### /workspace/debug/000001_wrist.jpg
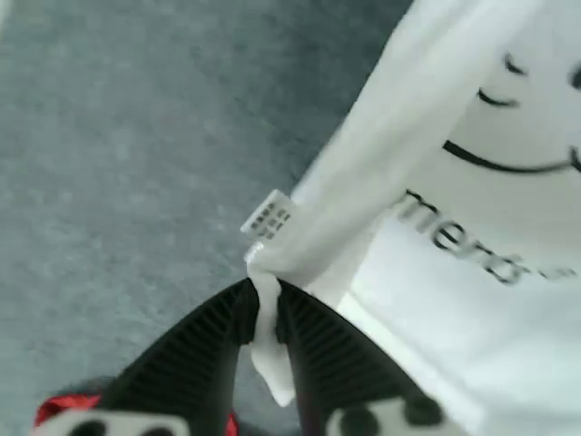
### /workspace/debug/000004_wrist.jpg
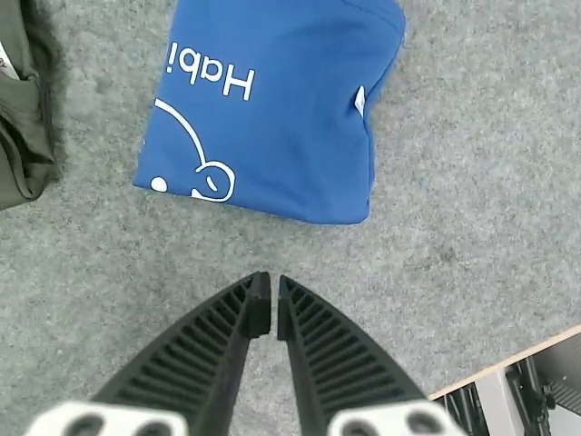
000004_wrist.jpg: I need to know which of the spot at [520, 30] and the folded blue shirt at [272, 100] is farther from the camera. the spot at [520, 30]
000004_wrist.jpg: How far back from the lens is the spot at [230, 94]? 0.263m
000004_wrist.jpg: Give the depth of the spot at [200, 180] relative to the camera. 0.260m
